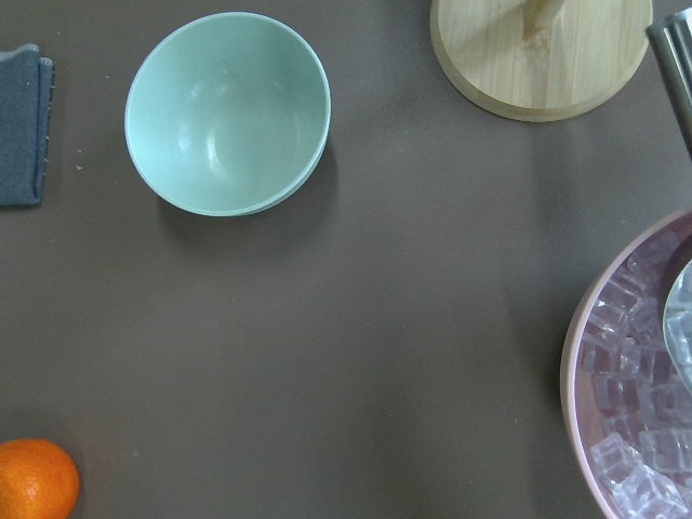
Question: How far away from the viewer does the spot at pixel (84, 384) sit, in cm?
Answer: 37.1 centimeters.

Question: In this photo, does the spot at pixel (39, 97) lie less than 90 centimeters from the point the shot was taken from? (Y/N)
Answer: Y.

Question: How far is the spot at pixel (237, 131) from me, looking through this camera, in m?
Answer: 0.370 meters.

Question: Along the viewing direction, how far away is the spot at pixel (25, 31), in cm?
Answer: 41.4 centimeters.

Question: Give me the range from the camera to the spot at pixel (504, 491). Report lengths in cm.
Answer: 32.7 centimeters.

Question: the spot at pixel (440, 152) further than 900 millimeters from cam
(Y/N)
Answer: N.

